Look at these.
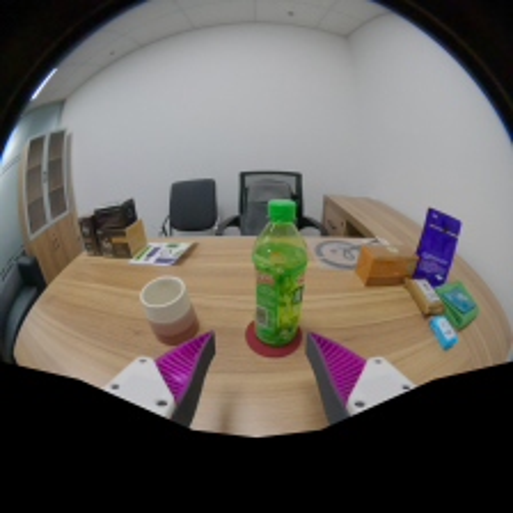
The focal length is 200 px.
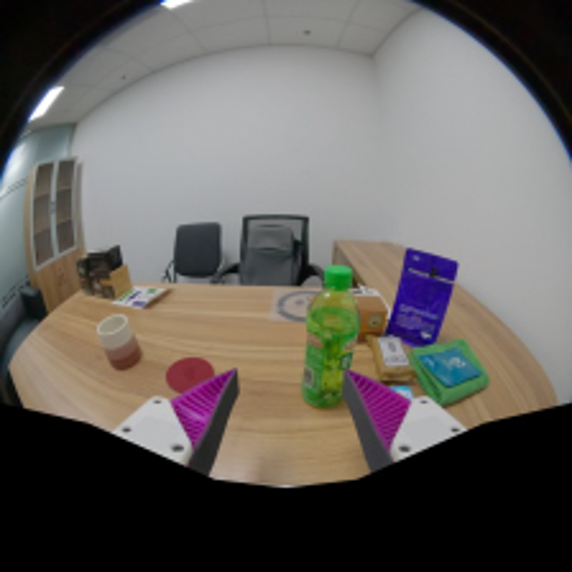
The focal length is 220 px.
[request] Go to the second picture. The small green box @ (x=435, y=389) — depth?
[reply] 27 cm
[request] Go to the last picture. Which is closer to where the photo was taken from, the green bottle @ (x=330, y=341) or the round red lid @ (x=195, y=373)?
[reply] The green bottle
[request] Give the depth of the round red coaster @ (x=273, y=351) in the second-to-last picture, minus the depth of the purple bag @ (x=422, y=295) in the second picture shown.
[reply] -12 cm
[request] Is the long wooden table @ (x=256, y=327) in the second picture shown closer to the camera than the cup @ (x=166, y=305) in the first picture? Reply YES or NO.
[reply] NO
